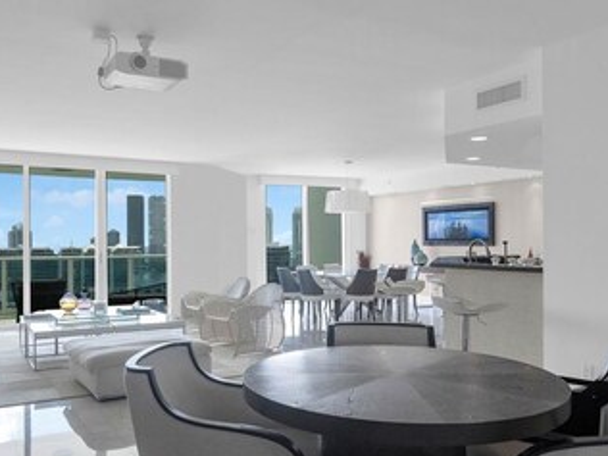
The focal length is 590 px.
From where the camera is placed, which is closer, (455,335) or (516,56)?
(516,56)

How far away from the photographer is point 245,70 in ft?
14.7

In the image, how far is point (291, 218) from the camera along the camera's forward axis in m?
11.8

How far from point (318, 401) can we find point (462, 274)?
160 inches

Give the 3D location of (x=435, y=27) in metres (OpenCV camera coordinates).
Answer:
(0.79, -1.20, 3.63)

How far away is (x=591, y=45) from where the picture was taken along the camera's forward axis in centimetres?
365

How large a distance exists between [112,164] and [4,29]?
5.53m

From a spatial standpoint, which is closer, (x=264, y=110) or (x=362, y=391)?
(x=362, y=391)

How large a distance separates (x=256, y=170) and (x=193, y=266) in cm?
206

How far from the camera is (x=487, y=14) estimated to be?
342cm

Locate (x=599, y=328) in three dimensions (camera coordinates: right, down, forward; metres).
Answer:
(1.74, 0.60, 3.50)

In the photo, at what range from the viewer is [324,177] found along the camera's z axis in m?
11.7

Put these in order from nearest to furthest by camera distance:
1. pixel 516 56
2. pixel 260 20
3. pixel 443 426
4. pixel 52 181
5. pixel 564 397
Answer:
pixel 443 426 → pixel 564 397 → pixel 260 20 → pixel 516 56 → pixel 52 181

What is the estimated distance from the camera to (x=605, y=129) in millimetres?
3534

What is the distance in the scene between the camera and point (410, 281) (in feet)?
30.0

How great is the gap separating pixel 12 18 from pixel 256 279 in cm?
788

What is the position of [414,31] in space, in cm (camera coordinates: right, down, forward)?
(68, -120, 369)

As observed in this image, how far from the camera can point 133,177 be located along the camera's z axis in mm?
9432

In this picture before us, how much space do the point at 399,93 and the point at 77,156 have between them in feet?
17.6

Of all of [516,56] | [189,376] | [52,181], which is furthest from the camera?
[52,181]

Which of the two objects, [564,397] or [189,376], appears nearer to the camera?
[564,397]

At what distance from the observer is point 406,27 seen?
3.63 m

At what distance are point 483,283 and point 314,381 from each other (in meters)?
3.64
